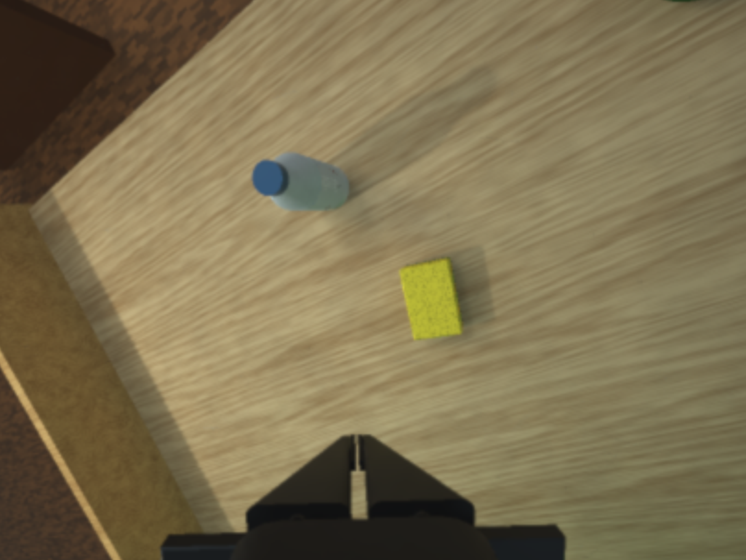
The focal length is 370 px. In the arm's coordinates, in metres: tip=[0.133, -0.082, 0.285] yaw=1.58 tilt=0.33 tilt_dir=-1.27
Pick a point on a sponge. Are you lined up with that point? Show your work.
Sponge: pixel (433, 298)
Where the gripper would land: (425, 306)
Error right in the picture ≈ 0.007 m
Error up in the picture ≈ 0.009 m
Picture right, in the arm's axes = (cos(yaw), sin(yaw)) = (cos(1.58), sin(1.58)) = (-0.009, 1.000)
Picture up, in the arm's axes = (-sin(yaw), cos(yaw)) = (-1.000, -0.009)
Move = error right × picture right + error up × picture up = 0.007 × (-0.009, 1.000) + 0.009 × (-1.000, -0.009) = (-0.009, 0.007) m
Goal = tip + move = (0.133, -0.082) + (-0.009, 0.007) = (0.124, -0.075) m
Length of the move = √((-0.009)² + 0.007²) = 0.011 m
Lined up (within 0.02 m)? 0.011 < 0.02, so yes
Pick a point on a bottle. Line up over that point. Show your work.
Bottle: pixel (301, 183)
Where the gripper would land: (425, 306)
Error right in the picture ≈ -0.106 m
Error up in the picture ≈ 0.134 m
Picture right, in the arm's axes = (cos(yaw), sin(yaw)) = (cos(1.58), sin(1.58)) = (-0.009, 1.000)
Picture up, in the arm's axes = (-sin(yaw), cos(yaw)) = (-1.000, -0.009)
Move = error right × picture right + error up × picture up = -0.106 × (-0.009, 1.000) + 0.134 × (-1.000, -0.009) = (-0.133, -0.107) m
Goal = tip + move = (0.133, -0.082) + (-0.133, -0.107) = (0.000, -0.189) m
Length of the move = √((-0.133)² + (-0.107)²) = 0.171 m
Lined up before moving (within 0.02 m)? 0.171 ≥ 0.02, so no
